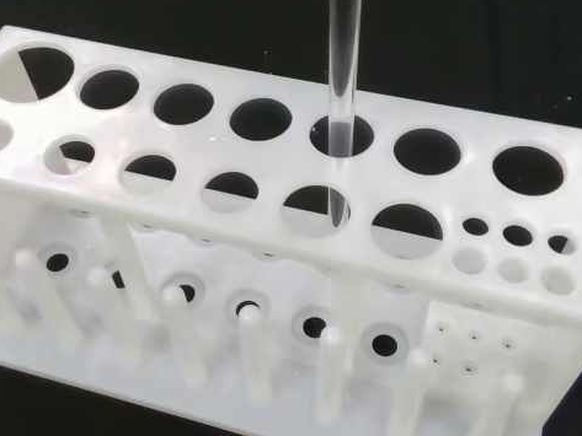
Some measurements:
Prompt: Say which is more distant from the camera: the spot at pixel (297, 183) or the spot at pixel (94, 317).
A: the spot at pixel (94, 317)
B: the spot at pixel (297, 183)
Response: A: the spot at pixel (94, 317)

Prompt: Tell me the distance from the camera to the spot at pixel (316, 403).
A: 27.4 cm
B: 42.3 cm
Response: A: 27.4 cm

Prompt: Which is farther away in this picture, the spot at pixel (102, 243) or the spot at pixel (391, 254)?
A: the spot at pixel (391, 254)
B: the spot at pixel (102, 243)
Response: B: the spot at pixel (102, 243)

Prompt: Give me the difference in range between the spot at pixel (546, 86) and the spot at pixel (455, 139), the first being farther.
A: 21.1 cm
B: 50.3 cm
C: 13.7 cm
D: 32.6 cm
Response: C: 13.7 cm

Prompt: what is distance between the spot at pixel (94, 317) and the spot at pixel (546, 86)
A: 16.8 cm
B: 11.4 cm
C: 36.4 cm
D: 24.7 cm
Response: D: 24.7 cm

